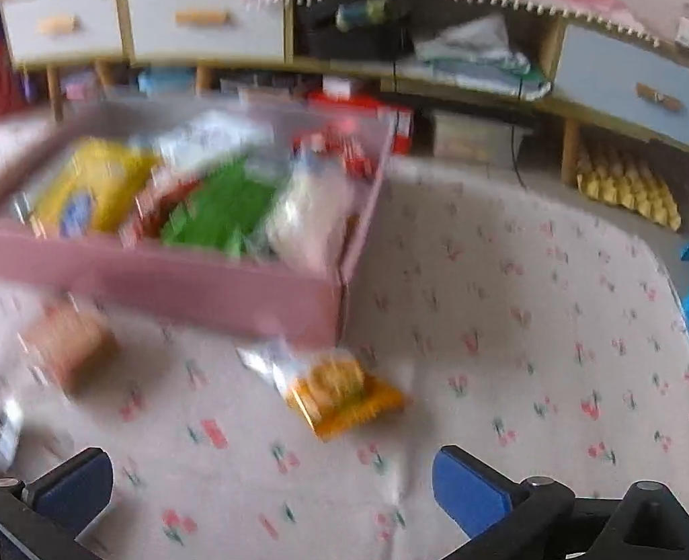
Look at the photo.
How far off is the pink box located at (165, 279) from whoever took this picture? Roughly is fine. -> The pink box located at (165, 279) sits about 23 cm away.
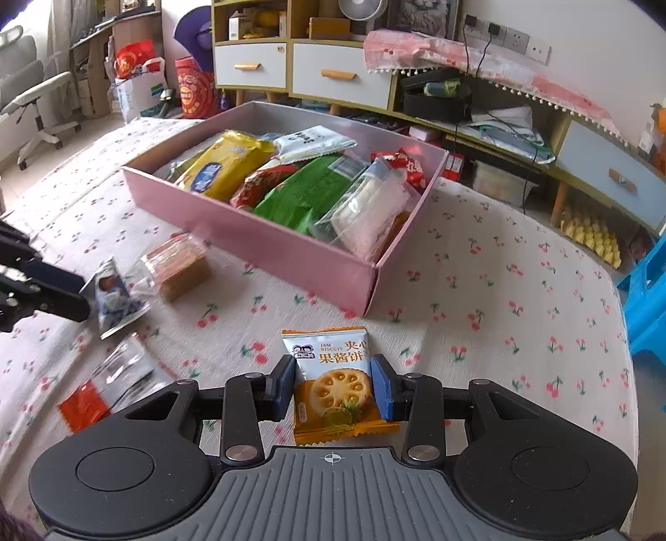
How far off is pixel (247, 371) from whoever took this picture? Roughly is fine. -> Pixel (247, 371) sits about 16 cm away.
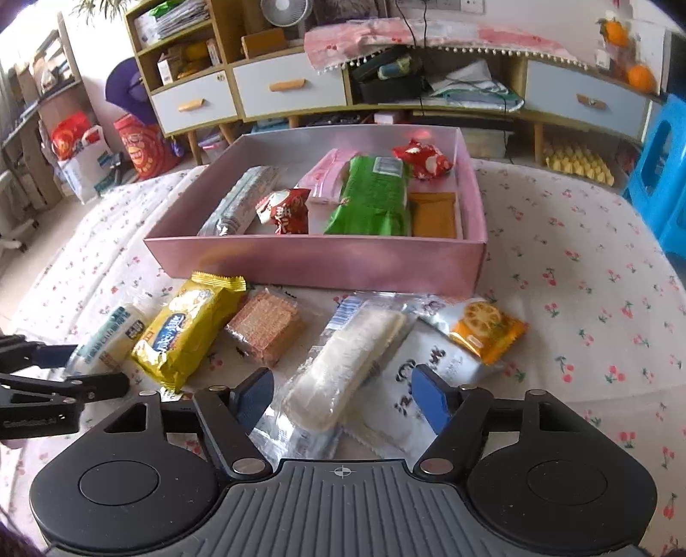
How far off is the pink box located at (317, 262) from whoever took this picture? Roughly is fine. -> The pink box located at (317, 262) sits about 20 cm away.
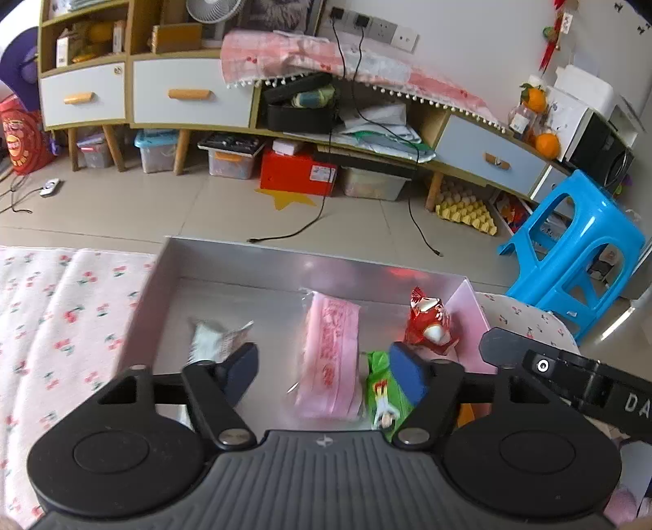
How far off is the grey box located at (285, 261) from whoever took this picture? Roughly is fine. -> The grey box located at (285, 261) sits about 23 cm away.
